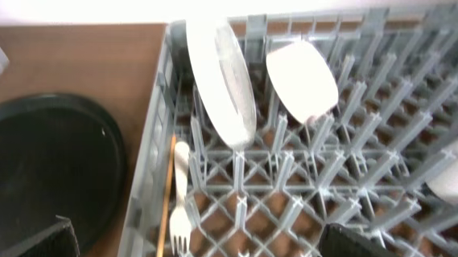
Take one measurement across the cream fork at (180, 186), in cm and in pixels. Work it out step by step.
Real size ≈ 15.0 cm
Edge pixels: (180, 141), (180, 252)
Size in pixels = 252 − 141 = 111 px
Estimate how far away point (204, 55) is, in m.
0.252
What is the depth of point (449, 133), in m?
0.325
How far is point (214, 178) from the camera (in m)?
0.365
